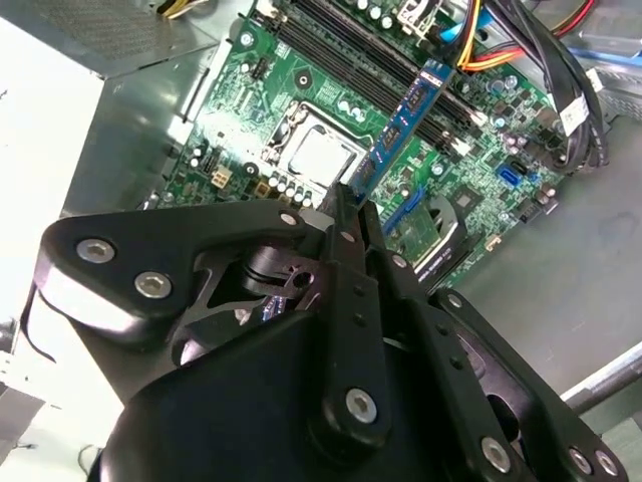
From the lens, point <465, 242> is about 312 mm away.
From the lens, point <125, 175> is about 220 mm away.
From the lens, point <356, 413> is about 64 mm away.
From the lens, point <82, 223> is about 77 mm away.
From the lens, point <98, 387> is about 68 mm away.
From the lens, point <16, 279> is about 177 mm away.
